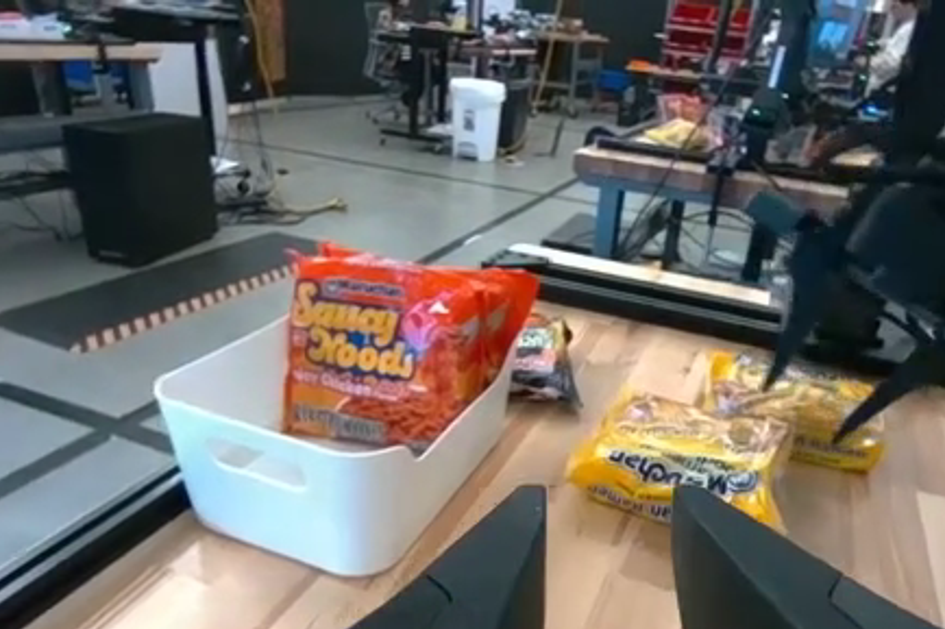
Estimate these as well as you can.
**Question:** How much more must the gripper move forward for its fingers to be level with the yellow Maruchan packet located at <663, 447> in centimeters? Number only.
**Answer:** 30.1

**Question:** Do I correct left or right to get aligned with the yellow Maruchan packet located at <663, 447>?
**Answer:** right

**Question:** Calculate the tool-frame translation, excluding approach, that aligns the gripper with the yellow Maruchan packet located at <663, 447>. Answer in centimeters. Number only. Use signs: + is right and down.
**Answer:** (5.6, 12.1)

